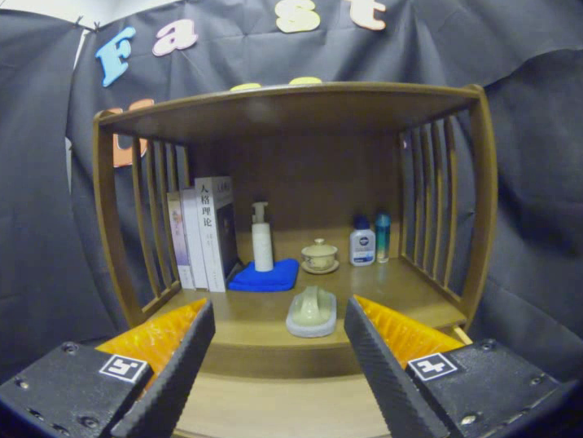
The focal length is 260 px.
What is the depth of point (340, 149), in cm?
62.3
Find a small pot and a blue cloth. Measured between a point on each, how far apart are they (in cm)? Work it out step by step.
Small pot: pixel (320, 253), depth ≈ 57.5 cm
Blue cloth: pixel (269, 281), depth ≈ 52.3 cm
Offset across the image ≈ 12.6 cm
Depth offset = 57.5 - 52.3 = 5.2 cm
Total distance = √(offset across the image² + depth offset²) = √(12.6² + 5.2²) = 13.6 cm
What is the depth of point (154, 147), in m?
0.494
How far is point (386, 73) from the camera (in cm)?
89.4
